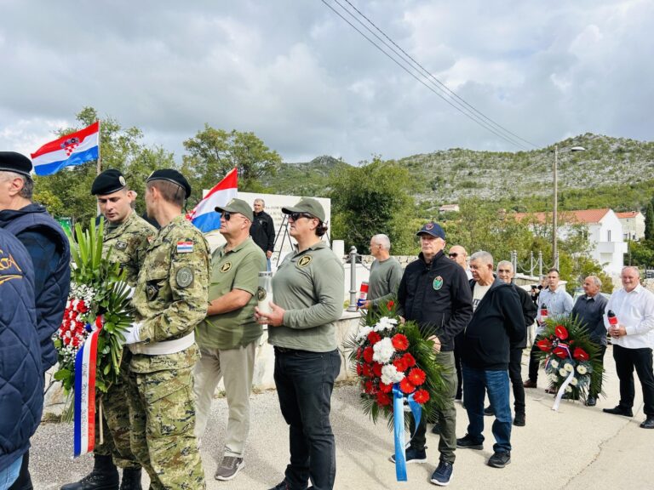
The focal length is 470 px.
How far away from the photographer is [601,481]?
3.92m

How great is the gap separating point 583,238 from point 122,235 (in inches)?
1667

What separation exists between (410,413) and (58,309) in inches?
110

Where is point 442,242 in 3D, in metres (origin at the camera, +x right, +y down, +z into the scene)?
(0.98, -0.03, 4.01)

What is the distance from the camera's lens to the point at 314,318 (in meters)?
3.00

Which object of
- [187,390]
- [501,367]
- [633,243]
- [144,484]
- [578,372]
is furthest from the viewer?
[633,243]

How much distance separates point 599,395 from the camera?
6738 millimetres

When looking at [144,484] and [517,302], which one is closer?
[144,484]

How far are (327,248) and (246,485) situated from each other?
6.32ft

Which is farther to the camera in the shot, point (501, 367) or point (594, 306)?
point (594, 306)

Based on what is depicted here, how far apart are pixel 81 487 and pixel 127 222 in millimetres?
1841

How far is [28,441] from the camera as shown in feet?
6.04

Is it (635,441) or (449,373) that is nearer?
(449,373)

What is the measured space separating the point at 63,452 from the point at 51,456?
9cm

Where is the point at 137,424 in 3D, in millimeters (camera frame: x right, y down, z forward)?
(-1128, 1072, 2816)

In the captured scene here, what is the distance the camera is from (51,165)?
31.1 ft

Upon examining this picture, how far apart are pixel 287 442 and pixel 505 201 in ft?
253

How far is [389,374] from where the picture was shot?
11.9 feet

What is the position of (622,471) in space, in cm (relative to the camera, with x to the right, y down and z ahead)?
(258, 198, 412)

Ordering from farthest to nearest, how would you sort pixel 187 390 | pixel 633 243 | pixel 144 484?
pixel 633 243 → pixel 144 484 → pixel 187 390

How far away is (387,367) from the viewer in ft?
12.0

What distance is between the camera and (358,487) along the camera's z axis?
12.1 ft

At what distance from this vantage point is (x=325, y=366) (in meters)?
3.10
